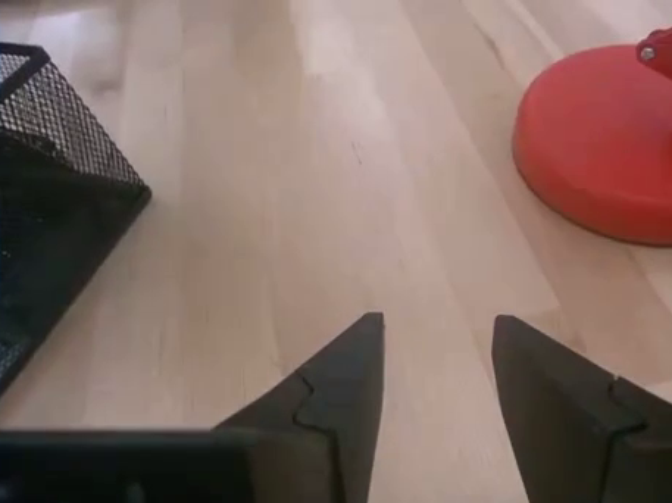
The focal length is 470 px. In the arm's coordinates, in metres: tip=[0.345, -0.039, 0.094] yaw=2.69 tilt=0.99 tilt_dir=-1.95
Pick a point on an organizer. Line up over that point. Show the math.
Organizer: at (30, 133)
Spot straight below the gripper: (449, 458)
Error right in the picture ≈ -0.193 m
Error up in the picture ≈ 0.135 m
Picture right, in the arm's axes = (cos(yaw), sin(yaw)) = (cos(2.69), sin(2.69)) = (-0.900, 0.436)
Picture up, in the arm's axes = (-sin(yaw), cos(yaw)) = (-0.436, -0.900)
Move = error right × picture right + error up × picture up = -0.193 × (-0.900, 0.436) + 0.135 × (-0.436, -0.900) = (0.115, -0.206) m
Goal = tip + move = (0.345, -0.039) + (0.115, -0.206) = (0.460, -0.245) m
Distance to move = √(0.115² + (-0.206)²) = 0.236 m
Already lined up (within 0.02 m)? 0.236 ≥ 0.02, so no
